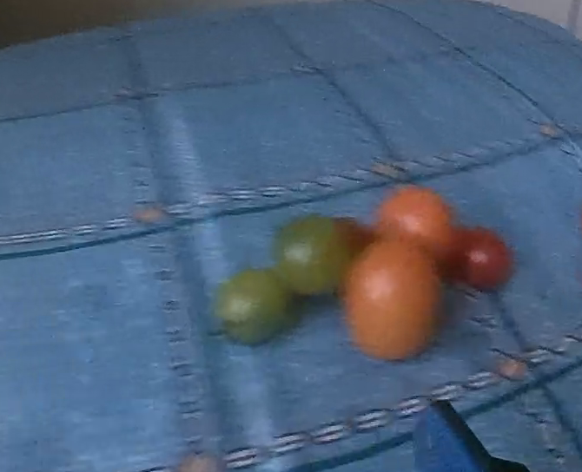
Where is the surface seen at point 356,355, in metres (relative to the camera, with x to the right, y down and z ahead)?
(0.026, 0.045, 0.202)

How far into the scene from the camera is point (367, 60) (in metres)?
0.391

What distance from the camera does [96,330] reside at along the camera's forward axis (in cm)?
20.0

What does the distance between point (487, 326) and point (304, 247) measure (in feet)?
0.295

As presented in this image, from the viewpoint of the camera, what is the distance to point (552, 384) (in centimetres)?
19.4

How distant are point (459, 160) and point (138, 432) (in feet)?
0.740

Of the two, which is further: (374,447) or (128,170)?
(128,170)

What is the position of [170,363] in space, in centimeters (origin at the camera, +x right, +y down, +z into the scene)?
(-4.4, 4.8, 19.2)

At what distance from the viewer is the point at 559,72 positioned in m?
0.391

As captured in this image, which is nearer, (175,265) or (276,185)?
(175,265)

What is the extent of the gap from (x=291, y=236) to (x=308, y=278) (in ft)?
0.053

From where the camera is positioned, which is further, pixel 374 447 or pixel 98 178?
pixel 98 178

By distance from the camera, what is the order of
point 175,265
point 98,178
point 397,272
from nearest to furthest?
point 397,272 → point 175,265 → point 98,178

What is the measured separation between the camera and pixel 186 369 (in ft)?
0.629

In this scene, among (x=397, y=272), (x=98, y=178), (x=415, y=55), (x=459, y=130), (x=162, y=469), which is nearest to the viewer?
(x=162, y=469)

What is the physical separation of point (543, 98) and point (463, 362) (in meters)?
0.242

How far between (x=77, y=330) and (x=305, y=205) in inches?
4.89

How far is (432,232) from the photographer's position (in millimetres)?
205

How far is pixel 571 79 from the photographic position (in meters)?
0.384

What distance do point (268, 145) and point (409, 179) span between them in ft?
0.264

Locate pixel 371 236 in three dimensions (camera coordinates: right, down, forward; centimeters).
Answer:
(3.3, 0.0, 21.9)

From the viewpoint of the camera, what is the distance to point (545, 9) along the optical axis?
1274mm

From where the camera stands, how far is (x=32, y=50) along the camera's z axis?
41.1cm
